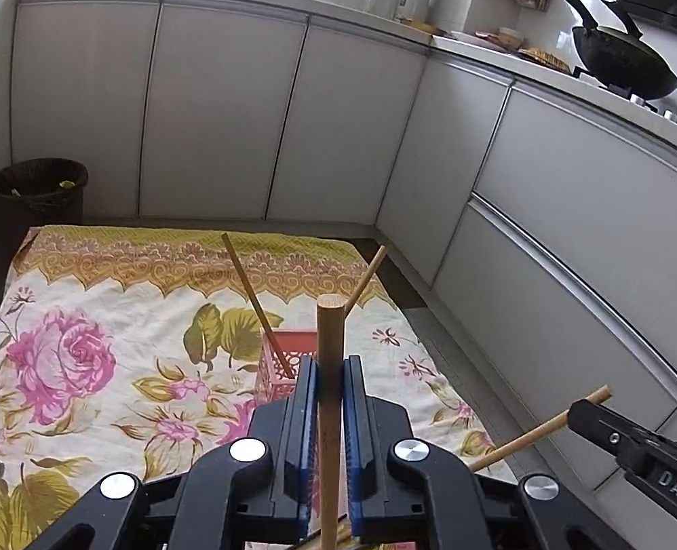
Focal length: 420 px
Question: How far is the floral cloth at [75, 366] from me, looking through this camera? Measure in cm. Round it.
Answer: I'd estimate 42 centimeters.

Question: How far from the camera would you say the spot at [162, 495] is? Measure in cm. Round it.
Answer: I'd say 7 centimeters.

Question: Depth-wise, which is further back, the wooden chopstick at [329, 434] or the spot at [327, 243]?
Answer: The spot at [327, 243] sits farther back.

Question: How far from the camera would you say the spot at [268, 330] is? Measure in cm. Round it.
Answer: Roughly 42 centimeters from the viewpoint.

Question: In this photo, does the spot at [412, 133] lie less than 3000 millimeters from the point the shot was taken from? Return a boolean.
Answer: true

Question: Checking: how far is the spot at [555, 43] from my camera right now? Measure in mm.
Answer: The camera is 1275 millimeters from the spot at [555, 43].

